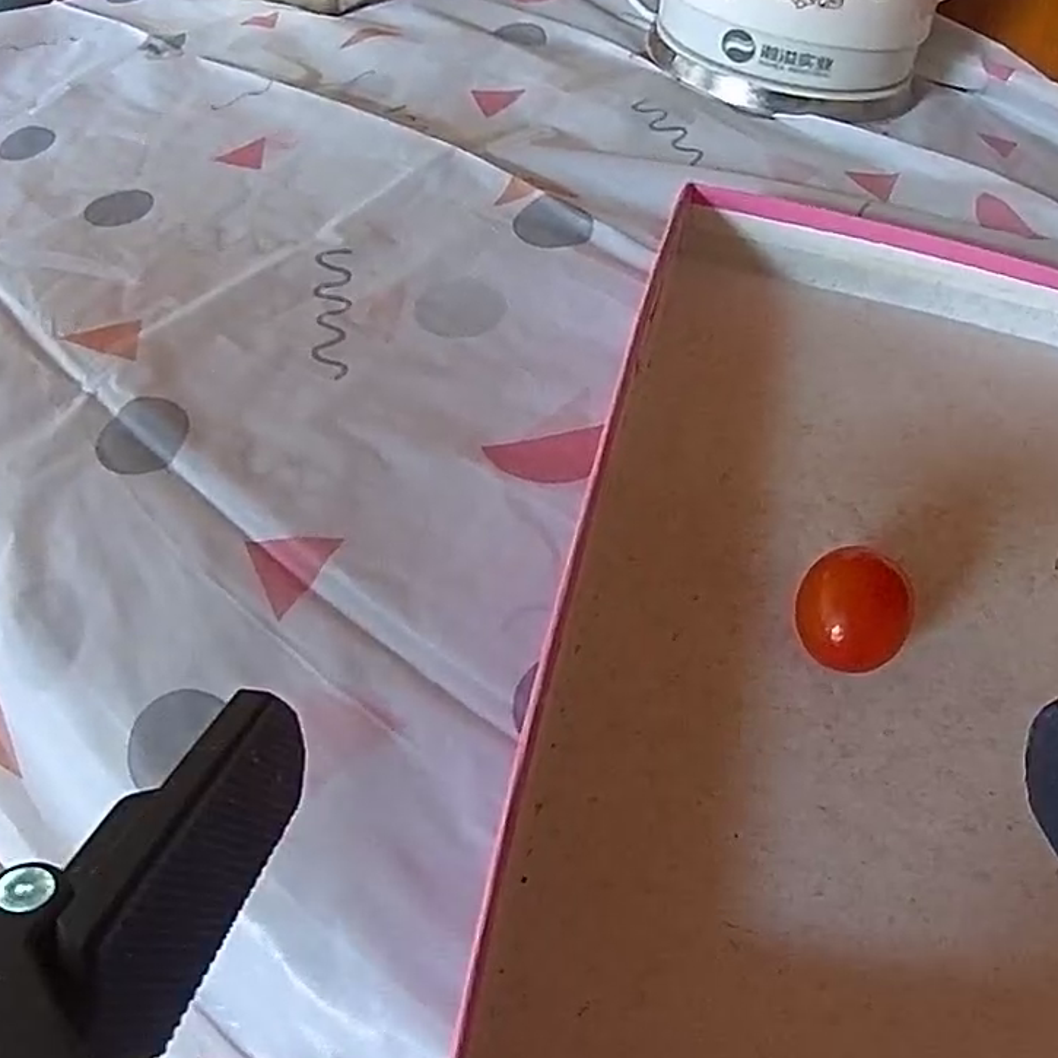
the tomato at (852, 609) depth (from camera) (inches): 8
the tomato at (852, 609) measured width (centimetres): 3
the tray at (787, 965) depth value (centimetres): 16
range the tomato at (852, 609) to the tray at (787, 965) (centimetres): 8
